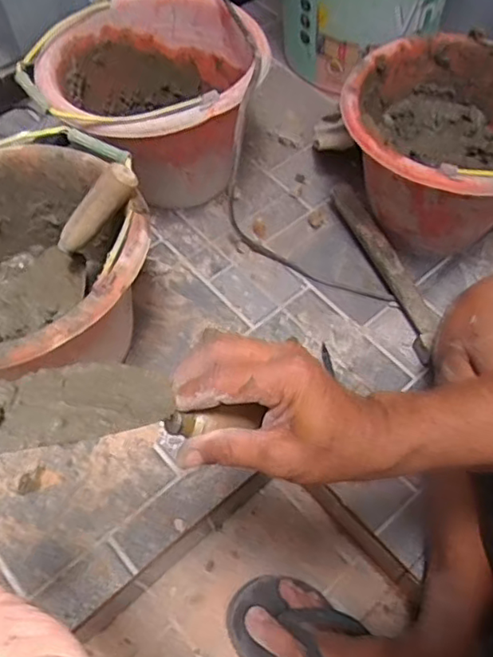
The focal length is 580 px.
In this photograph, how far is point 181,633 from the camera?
66.4 cm

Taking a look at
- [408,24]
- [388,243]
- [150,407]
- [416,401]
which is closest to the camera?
[150,407]

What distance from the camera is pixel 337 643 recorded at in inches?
22.47

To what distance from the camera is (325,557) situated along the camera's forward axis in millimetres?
702

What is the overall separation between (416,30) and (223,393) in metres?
0.877

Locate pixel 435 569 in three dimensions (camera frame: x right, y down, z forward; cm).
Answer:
(19.4, 24.8, 57.2)

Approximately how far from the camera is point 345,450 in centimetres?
36.2

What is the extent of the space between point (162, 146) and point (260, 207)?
18.1 cm

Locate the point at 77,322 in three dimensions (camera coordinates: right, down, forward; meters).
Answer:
(-0.158, -0.005, 0.572)

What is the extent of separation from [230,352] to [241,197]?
0.576 meters

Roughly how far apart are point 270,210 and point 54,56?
0.347 metres

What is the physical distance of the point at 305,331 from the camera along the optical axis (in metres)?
0.781

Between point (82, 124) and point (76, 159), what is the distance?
0.169 ft

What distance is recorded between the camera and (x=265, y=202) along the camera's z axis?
0.907 m

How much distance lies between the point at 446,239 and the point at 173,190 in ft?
1.293

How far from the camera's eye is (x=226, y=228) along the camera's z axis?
0.868m

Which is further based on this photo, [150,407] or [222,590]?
[222,590]

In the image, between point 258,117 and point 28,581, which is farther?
point 258,117

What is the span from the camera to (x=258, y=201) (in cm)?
90.8

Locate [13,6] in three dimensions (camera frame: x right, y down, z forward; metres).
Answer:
(-0.352, -0.492, 0.960)

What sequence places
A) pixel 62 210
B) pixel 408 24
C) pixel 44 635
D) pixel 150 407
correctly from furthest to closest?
pixel 408 24 > pixel 62 210 > pixel 150 407 > pixel 44 635

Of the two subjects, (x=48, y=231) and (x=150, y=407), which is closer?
(x=150, y=407)

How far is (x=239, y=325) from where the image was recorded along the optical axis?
79.0 cm
